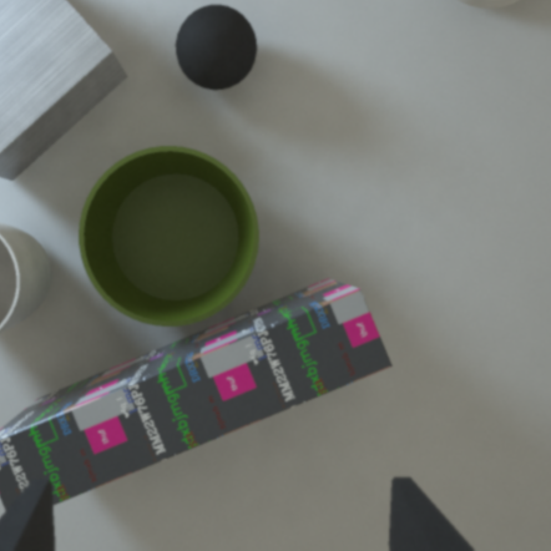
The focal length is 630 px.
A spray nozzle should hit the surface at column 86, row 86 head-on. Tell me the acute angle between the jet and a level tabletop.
0°.

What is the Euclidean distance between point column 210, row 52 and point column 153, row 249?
14.4 cm.

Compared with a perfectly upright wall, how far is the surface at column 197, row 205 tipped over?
90°.

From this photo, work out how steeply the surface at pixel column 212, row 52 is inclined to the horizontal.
24°.

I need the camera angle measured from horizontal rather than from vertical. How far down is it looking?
85°.

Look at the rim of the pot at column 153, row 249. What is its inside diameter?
11.0 cm.

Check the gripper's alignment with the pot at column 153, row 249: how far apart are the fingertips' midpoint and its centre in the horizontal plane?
6.8 cm.

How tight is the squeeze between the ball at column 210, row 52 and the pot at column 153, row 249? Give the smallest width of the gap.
4.9 cm.

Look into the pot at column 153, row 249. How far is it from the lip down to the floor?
5.4 cm.

